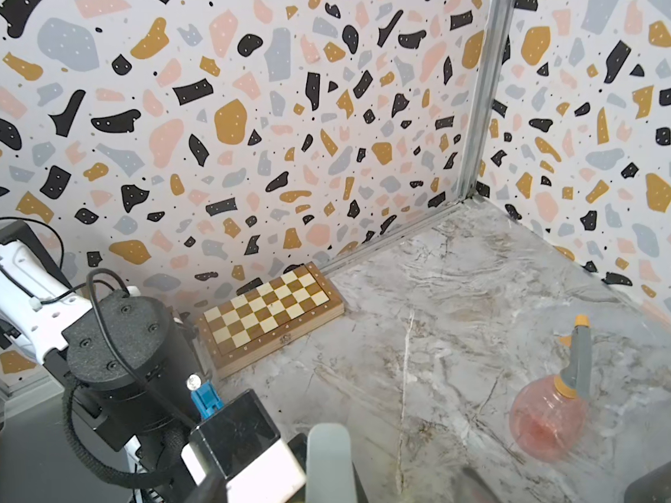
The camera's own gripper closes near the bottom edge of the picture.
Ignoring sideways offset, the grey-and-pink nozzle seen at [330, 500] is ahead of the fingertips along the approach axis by 0.6 centimeters.
